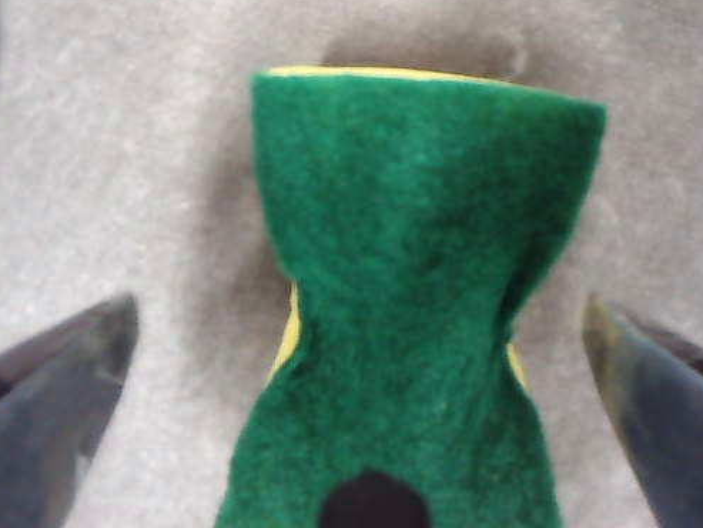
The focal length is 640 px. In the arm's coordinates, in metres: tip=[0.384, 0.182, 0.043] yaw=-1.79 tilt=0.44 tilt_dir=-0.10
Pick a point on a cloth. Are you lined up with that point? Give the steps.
Cloth: pixel (417, 270)
Where the gripper would land: (368, 338)
Offset right in the image ≈ 0.009 m
Offset up in the image ≈ 0.013 m
Image right, in the arm's axes = (cos(yaw), sin(yaw)) = (cos(-1.79), sin(-1.79)) = (-0.217, -0.976)
Image up, in the arm's axes = (-sin(yaw), cos(yaw)) = (0.976, -0.217)
Move = offset right × image right + offset up × image up = 0.009 × (-0.217, -0.976) + 0.013 × (0.976, -0.217) = (0.011, -0.012) m
Goal = tip + move = (0.384, 0.182) + (0.011, -0.012) = (0.395, 0.170) m
Length of the move = √(0.011² + (-0.012)²) = 0.016 m
Lined up (within 0.02 m)? 0.016 < 0.02, so yes
